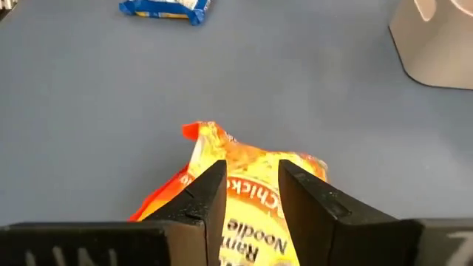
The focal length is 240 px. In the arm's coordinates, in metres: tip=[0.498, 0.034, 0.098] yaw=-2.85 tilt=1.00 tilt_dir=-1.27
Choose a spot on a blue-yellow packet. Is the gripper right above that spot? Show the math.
Blue-yellow packet: pixel (171, 11)
Spot straight below the gripper: (255, 208)
Gap right in the picture ≈ -0.095 m
Gap up in the picture ≈ 0.261 m
Picture right, in the arm's axes = (cos(yaw), sin(yaw)) = (cos(-2.85), sin(-2.85)) = (-0.958, -0.287)
Picture up, in the arm's axes = (-sin(yaw), cos(yaw)) = (0.287, -0.958)
Move = gap right * picture right + gap up * picture up = -0.095 * (-0.958, -0.287) + 0.261 * (0.287, -0.958) = (0.166, -0.223) m
Target = tip + move = (0.498, 0.034) + (0.166, -0.223) = (0.664, -0.189) m
Length of the move = sqrt(0.166^2 + (-0.223)^2) = 0.278 m
Lined up (within 0.02 m)? 0.278 >= 0.02, so no
